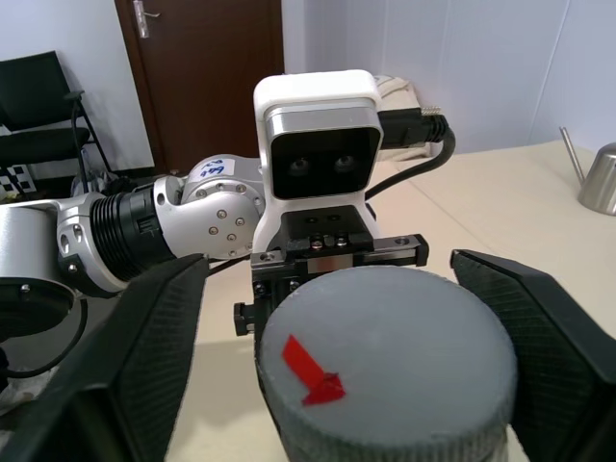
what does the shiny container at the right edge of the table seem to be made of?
metal, maybe stainless steel
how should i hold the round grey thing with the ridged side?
grip it evenly on opposite sides of the ridged rim and keep it level.
Say which is more distant from the camera: the spot at pixel (110, 216) or the lid at (384, 350).
the spot at pixel (110, 216)
The spot at pixel (364, 365) is how far from the camera (centimeters)? Round it.
7 cm
Nearer to camera: the spot at pixel (199, 294), or the spot at pixel (52, 309)?
the spot at pixel (199, 294)
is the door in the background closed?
yes, it looks closed
